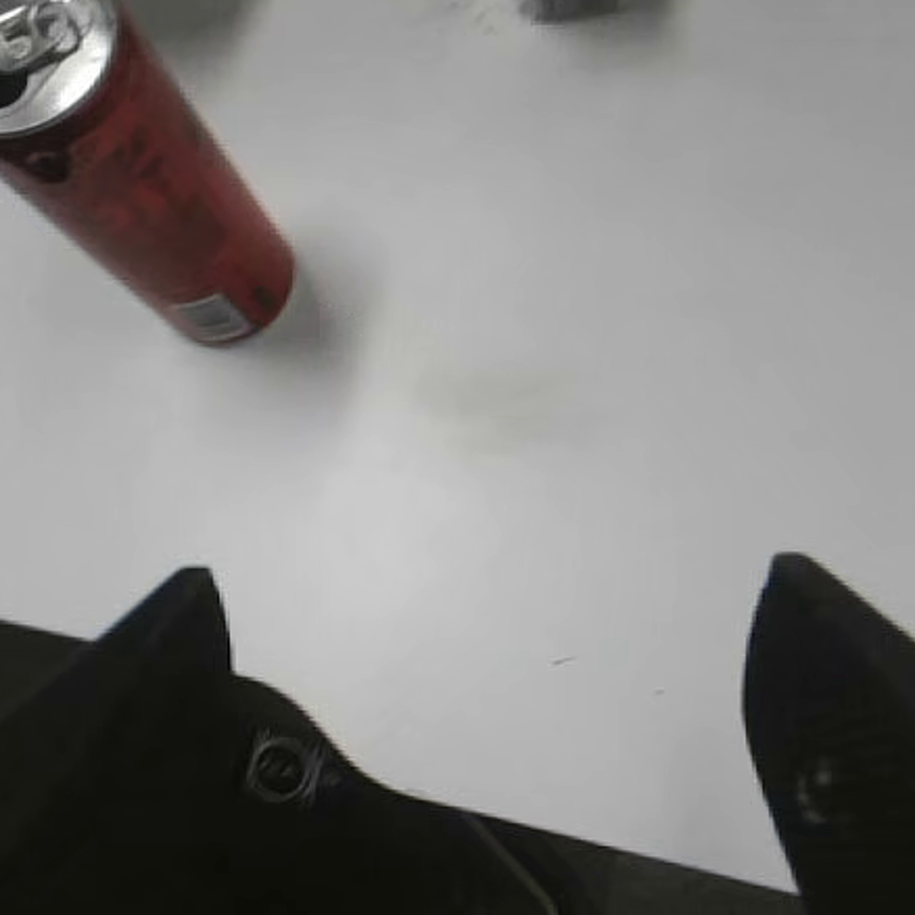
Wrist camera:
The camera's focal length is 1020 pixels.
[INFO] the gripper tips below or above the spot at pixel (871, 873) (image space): Above.
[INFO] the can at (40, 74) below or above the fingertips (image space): Above.
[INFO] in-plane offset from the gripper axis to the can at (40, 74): 10.7 centimeters to the left, then 4.8 centimeters up.
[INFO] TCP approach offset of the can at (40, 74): 17.0 centimeters.
